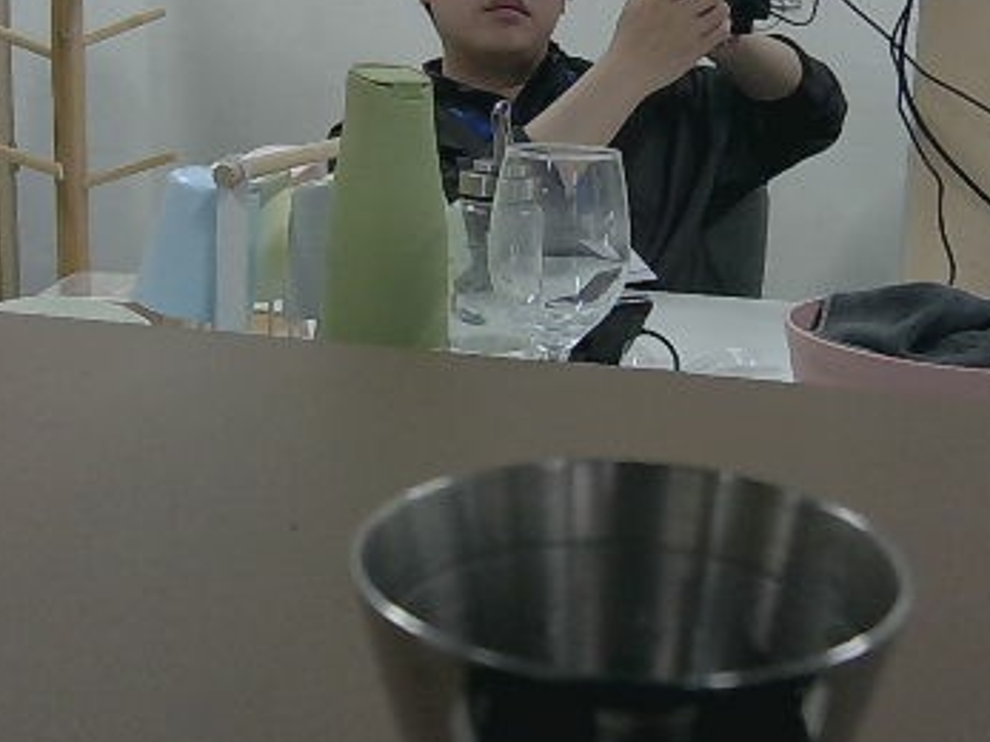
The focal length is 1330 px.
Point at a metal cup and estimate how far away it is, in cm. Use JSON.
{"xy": [634, 703], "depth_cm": 16.6}
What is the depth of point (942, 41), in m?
1.131
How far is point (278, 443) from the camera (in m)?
0.500
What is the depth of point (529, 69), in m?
1.485
